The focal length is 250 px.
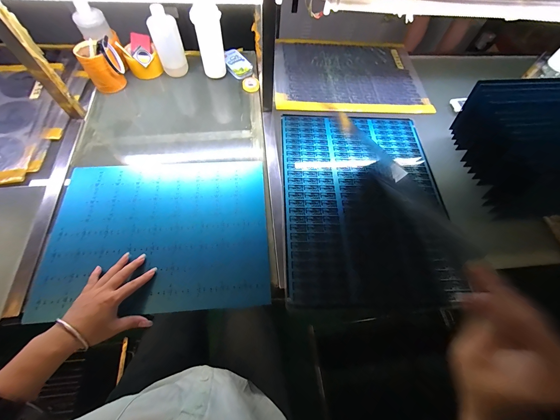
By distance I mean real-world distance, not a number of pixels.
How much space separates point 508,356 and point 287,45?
3.146 feet

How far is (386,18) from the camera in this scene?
144.8 cm

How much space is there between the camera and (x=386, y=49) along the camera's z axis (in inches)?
35.00

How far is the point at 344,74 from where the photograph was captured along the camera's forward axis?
811 millimetres

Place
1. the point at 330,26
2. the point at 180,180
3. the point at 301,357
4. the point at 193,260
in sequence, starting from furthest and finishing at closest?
1. the point at 330,26
2. the point at 301,357
3. the point at 180,180
4. the point at 193,260

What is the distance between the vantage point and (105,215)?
524 mm

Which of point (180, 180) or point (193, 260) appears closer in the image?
point (193, 260)

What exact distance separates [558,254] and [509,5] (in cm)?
54.6

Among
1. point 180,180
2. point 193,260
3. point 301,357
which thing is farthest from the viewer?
point 301,357

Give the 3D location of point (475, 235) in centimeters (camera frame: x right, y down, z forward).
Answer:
(46.7, 6.2, 59.2)

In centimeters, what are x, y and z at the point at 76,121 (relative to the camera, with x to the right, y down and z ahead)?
(-50.4, -21.8, 61.4)

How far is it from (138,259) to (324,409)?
81.1cm

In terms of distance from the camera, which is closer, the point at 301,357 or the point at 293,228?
the point at 293,228

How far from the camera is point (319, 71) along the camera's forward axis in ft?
2.66

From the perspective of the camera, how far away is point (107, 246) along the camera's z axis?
49.4cm

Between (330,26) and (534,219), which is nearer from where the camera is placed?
(534,219)

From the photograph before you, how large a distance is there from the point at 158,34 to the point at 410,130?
72.8 centimetres

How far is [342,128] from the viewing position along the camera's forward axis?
692mm

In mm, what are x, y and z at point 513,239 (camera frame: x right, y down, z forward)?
(548, 68, 580)

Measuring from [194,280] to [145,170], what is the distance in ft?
0.95

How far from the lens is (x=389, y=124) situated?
0.71m

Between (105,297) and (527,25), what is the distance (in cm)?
225.4

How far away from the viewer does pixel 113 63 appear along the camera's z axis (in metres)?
0.63
